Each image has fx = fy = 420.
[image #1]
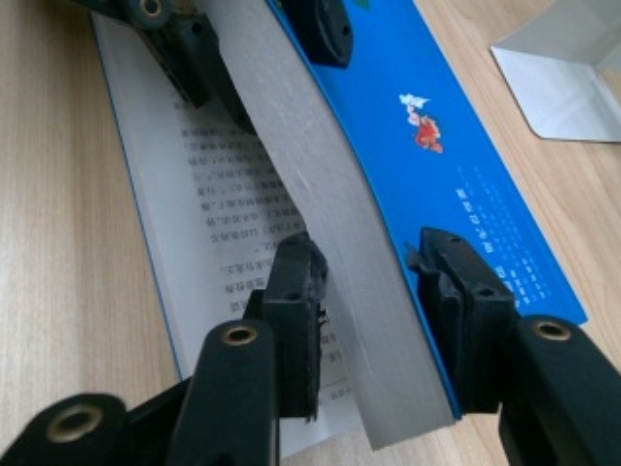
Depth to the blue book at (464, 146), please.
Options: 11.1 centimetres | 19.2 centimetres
19.2 centimetres
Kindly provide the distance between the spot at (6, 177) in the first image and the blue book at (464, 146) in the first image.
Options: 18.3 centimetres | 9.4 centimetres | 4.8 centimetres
18.3 centimetres
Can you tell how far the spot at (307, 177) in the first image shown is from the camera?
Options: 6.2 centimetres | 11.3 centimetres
11.3 centimetres
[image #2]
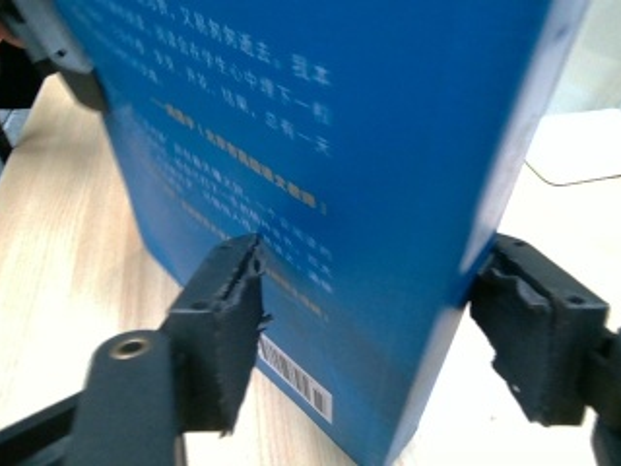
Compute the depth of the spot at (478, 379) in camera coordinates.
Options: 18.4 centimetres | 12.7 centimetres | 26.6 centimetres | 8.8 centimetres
18.4 centimetres
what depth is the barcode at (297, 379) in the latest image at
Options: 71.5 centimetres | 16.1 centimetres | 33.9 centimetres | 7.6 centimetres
16.1 centimetres
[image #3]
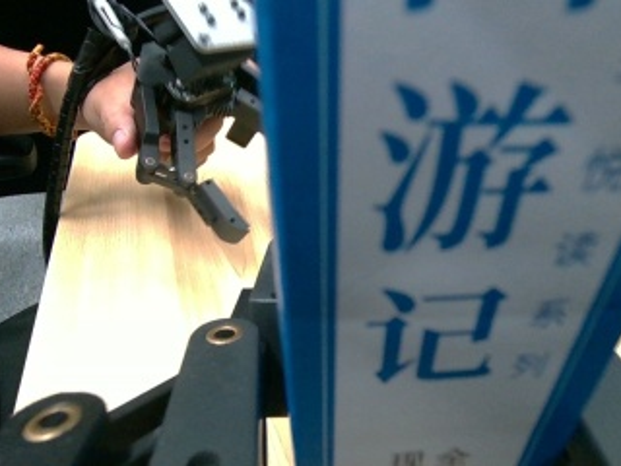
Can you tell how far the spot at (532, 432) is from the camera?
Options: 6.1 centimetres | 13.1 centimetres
6.1 centimetres
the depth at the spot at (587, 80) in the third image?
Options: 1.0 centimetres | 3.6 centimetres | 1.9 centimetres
3.6 centimetres
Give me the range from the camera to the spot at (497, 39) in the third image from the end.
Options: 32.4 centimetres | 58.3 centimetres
32.4 centimetres
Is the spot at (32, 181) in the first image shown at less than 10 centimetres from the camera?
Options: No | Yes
No
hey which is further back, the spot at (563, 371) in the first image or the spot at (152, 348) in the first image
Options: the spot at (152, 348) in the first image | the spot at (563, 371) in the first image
the spot at (152, 348) in the first image
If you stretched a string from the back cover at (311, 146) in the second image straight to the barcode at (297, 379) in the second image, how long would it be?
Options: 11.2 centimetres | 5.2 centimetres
11.2 centimetres
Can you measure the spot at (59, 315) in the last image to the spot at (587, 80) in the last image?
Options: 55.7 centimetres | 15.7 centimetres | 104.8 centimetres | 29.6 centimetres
29.6 centimetres
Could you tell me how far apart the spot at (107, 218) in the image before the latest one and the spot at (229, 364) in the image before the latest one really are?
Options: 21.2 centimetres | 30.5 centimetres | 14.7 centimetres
21.2 centimetres
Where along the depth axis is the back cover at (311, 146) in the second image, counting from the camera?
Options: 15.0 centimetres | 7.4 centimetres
7.4 centimetres
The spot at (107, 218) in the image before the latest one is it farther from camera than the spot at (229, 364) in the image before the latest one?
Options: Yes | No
Yes
